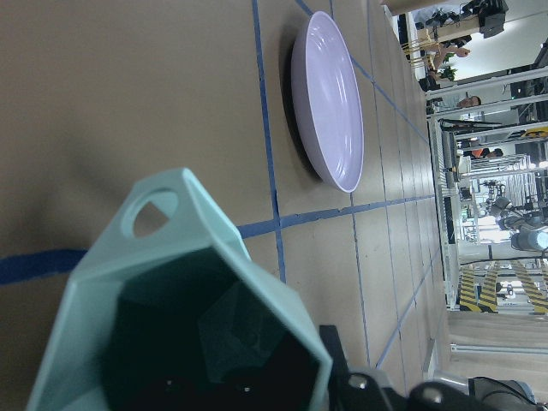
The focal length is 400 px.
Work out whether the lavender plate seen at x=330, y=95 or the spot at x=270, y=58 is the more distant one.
The lavender plate seen at x=330, y=95
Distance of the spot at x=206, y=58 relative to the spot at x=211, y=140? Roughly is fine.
57 mm
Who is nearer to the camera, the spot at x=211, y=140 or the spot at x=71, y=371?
The spot at x=71, y=371
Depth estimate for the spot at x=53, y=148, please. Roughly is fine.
163 mm
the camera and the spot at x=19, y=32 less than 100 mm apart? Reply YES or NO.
NO
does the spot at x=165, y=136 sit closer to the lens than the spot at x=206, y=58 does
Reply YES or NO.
YES
